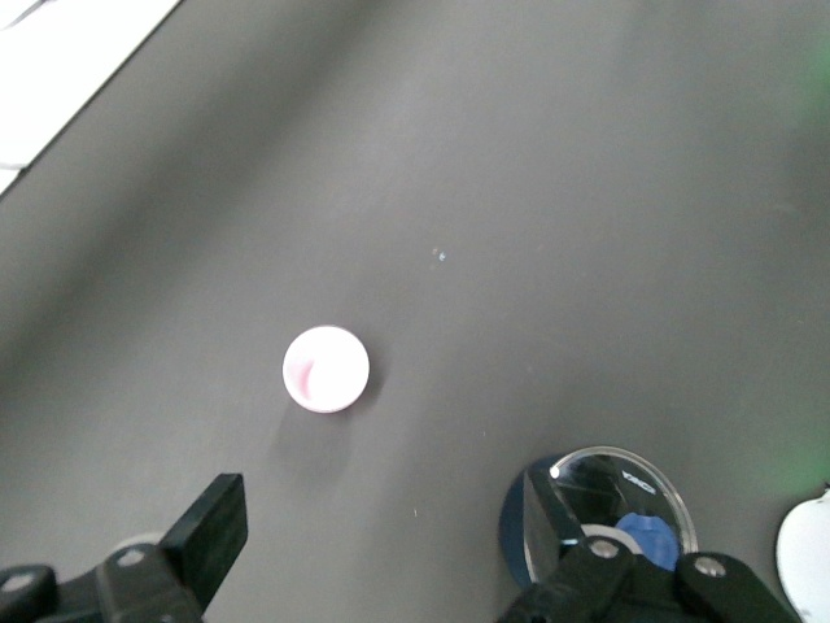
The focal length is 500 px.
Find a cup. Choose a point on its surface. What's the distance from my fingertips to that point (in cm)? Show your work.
Where the fingertips would meet: at (387, 507), depth ≈ 16.4 cm
Cup: at (324, 369), depth ≈ 49.8 cm
Ahead = object depth - fingertip depth = 49.8 - 16.4 = 33.4 cm
Right of the fingertips ≈ -8.3 cm
Down from the fingertips ≈ -1.1 cm
Straight-line distance = √(ahead² + right² + down²) = √(33.4² + (-8.3)² + (-1.1)²) = 34.4 cm
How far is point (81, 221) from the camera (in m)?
0.534
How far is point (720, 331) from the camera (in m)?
0.654
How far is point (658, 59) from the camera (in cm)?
77.6
